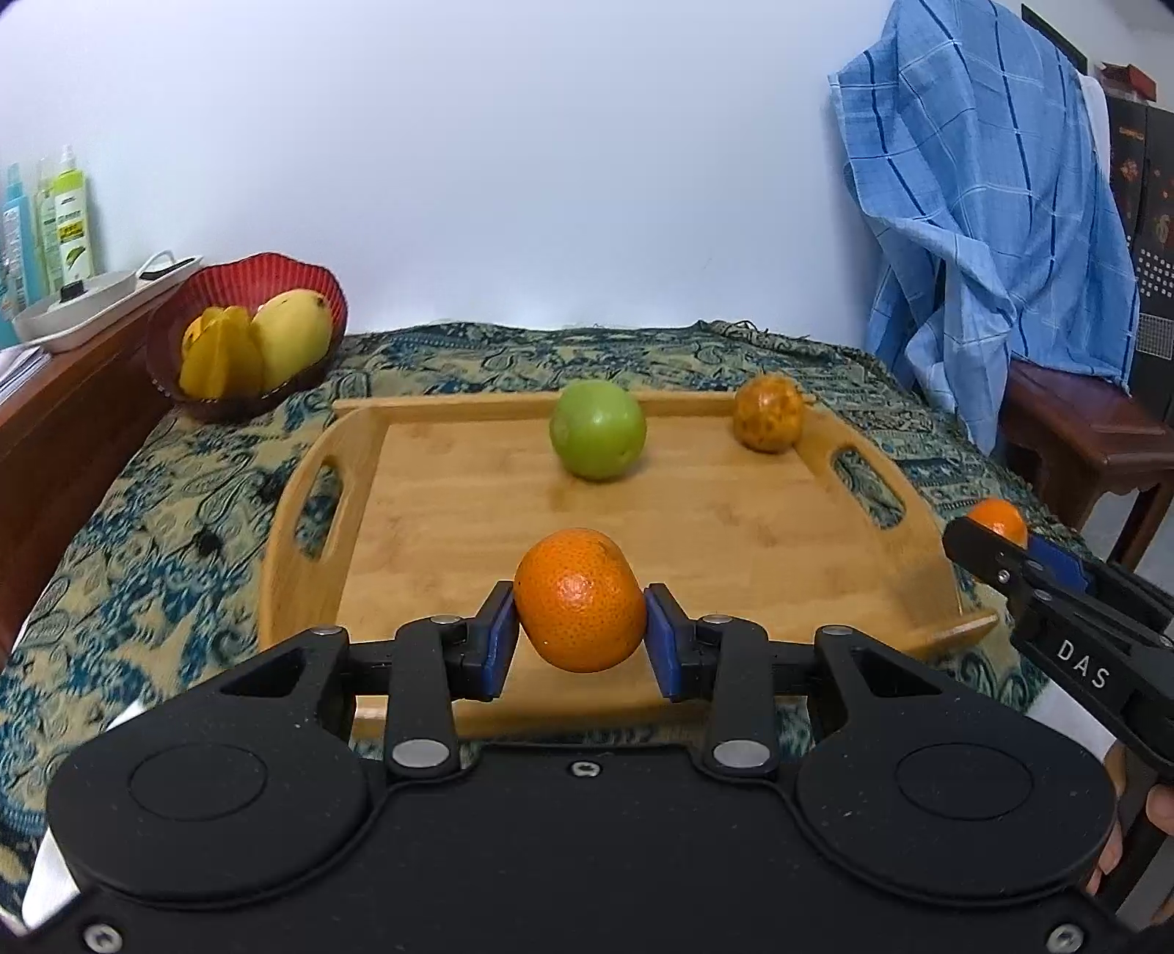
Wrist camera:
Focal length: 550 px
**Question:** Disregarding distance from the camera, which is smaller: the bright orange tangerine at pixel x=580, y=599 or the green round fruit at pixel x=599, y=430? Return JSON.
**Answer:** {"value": "bright orange tangerine"}

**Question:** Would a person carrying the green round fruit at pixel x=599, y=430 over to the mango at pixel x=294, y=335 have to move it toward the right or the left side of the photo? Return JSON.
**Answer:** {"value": "left"}

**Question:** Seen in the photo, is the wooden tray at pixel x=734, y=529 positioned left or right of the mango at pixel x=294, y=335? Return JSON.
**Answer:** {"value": "right"}

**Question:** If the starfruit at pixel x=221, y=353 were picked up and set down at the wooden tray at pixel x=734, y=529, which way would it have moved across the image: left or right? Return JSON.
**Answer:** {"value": "right"}

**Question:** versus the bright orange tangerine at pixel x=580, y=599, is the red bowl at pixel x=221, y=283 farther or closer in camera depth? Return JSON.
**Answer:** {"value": "farther"}

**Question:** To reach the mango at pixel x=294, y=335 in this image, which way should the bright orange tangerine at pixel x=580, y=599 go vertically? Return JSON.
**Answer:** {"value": "up"}

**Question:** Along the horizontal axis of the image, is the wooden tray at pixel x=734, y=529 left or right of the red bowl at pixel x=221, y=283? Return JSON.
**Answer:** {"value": "right"}

